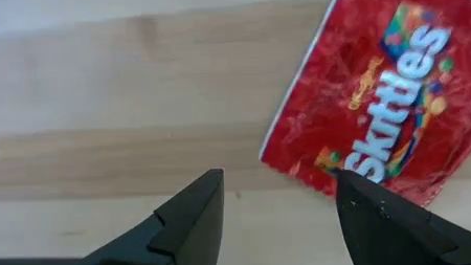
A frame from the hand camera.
Seen from the camera, the red candy wrapper lies at a depth of 4.4 inches.
To center on the red candy wrapper, the arm must translate right.
Viewed through the wrist-mounted camera, the red candy wrapper is displaced vertically from the gripper's boresight by 1.5 inches up.
